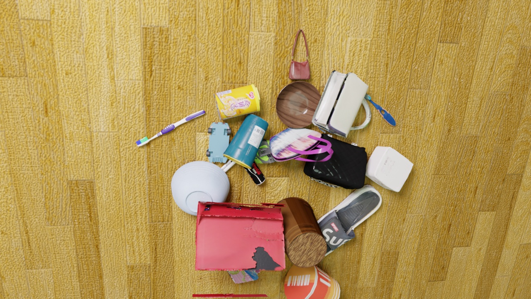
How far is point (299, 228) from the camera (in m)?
0.94
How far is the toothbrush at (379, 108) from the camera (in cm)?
102.2
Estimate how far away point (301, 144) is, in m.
0.89
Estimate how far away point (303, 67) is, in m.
0.92
